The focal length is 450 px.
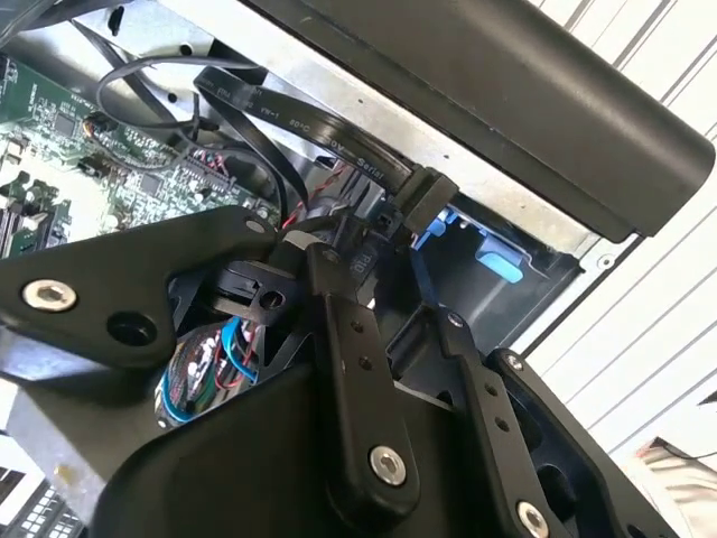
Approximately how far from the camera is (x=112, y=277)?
0.075m

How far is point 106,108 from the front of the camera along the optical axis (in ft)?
0.900

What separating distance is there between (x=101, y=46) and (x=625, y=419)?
0.488m

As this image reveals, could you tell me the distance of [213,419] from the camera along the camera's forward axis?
67 millimetres

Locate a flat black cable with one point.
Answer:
[336,141]

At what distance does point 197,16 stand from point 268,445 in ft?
0.339

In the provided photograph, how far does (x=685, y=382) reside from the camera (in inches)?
14.43

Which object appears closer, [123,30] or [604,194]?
[604,194]

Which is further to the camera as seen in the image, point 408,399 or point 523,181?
point 523,181

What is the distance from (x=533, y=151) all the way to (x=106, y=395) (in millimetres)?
115

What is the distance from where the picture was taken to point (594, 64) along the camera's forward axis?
4.64 inches

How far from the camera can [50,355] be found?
0.061m

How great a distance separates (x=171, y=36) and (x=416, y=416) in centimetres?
17.4

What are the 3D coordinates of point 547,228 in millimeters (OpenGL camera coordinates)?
(57, 12, -132)

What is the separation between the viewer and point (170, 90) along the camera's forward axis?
0.890 feet

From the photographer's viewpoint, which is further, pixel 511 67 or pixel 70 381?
pixel 511 67

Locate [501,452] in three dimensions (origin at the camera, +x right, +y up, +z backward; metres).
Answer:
(0.025, -0.032, -0.077)

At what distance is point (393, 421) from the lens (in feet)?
0.241
